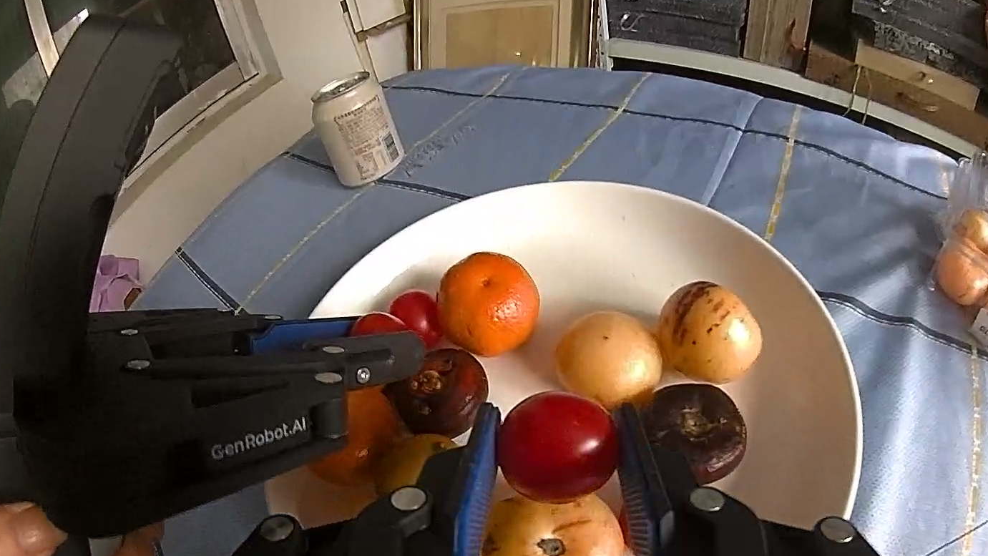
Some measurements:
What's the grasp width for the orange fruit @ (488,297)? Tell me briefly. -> Something like 4.5cm.
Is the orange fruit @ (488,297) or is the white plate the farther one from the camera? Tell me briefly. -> The white plate, it's more distant.
